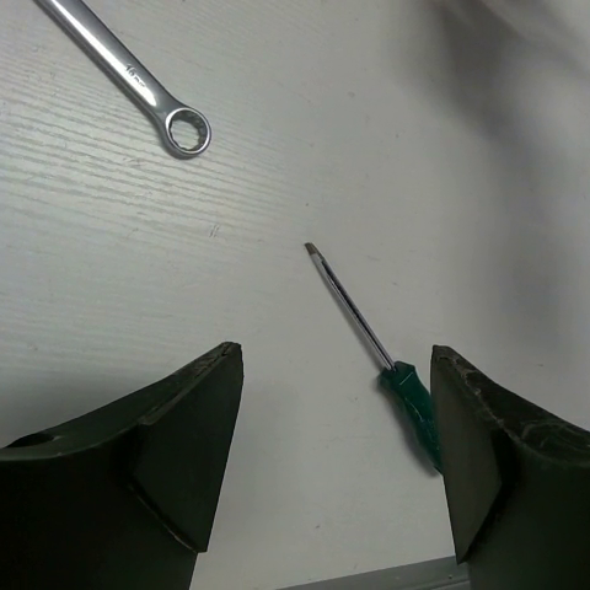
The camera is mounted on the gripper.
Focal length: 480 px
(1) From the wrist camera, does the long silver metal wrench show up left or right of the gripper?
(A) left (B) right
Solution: (A) left
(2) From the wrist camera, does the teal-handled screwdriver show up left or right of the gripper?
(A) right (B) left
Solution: (A) right
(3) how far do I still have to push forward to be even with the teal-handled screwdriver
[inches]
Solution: 3 inches.
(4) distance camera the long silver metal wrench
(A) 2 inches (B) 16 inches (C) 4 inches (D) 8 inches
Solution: (D) 8 inches
